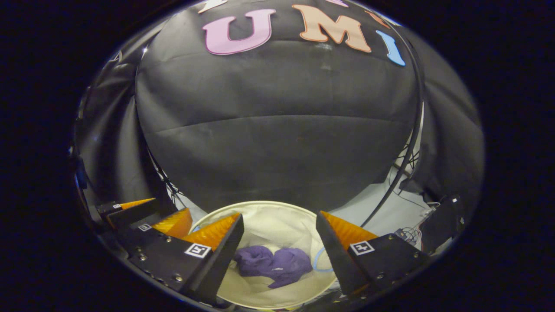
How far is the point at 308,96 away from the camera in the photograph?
0.41 metres

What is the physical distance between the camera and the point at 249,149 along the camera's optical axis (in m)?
0.48

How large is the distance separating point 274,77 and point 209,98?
0.747 feet

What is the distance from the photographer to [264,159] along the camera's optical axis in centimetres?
50.2

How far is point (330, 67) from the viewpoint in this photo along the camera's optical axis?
14.06 inches

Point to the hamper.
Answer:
[265,208]

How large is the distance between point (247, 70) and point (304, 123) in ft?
0.93

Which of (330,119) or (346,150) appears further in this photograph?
(346,150)

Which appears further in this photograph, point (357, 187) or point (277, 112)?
point (357, 187)

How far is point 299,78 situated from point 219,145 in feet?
1.25

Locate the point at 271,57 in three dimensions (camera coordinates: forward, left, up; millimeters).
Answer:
(335, 23, 378)

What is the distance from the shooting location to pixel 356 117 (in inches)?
17.57

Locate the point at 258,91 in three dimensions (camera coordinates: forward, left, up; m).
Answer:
(0.390, 0.064, 0.245)

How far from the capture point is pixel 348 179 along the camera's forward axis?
0.61 meters

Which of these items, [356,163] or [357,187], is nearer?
[356,163]

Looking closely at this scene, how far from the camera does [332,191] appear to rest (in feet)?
2.14

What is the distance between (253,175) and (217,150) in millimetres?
179

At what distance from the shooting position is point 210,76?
34.5cm
